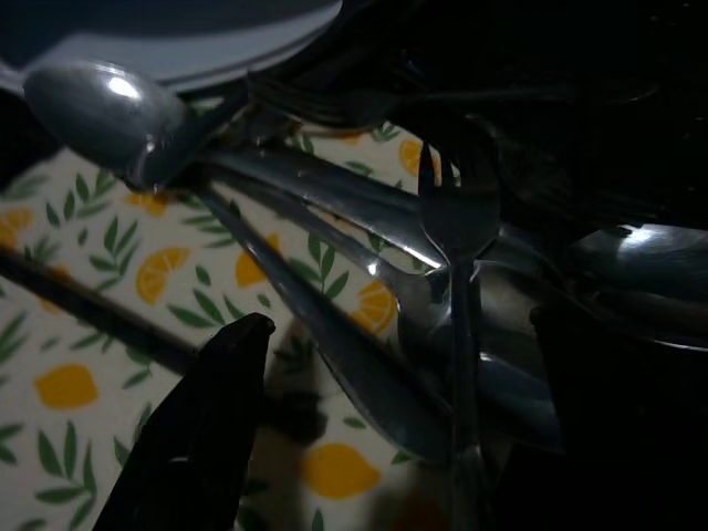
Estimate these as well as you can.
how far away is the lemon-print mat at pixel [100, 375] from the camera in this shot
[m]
Around 0.127 m.
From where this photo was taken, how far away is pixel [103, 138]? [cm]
Around 16.2 cm.
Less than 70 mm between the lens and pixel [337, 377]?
No.
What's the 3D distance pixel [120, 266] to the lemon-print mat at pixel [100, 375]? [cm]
Around 3.8 cm.
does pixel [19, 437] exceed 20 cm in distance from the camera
No.
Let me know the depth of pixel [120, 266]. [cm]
Around 14.8 cm.
